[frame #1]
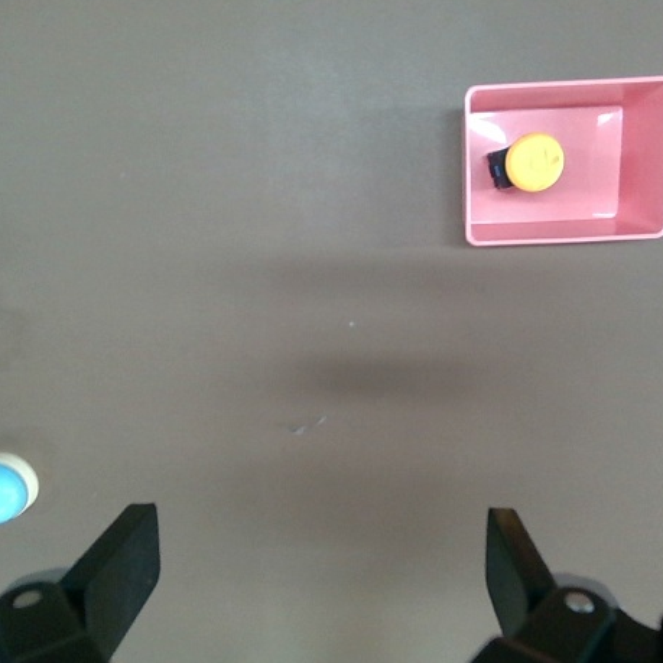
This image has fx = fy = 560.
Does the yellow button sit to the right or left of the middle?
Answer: right
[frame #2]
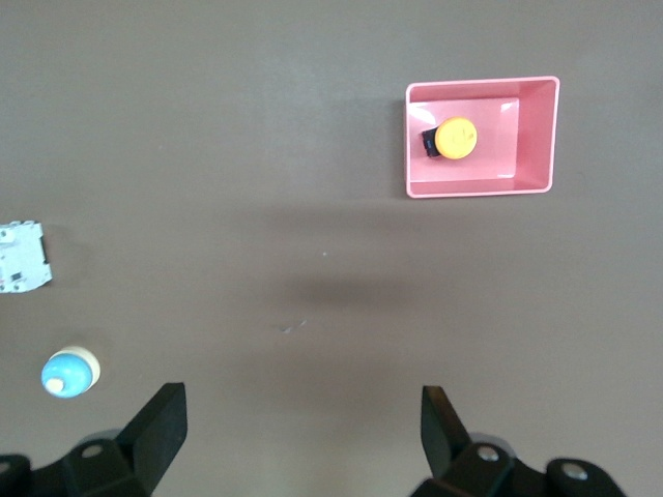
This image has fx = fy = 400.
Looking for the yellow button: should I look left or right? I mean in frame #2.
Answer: right
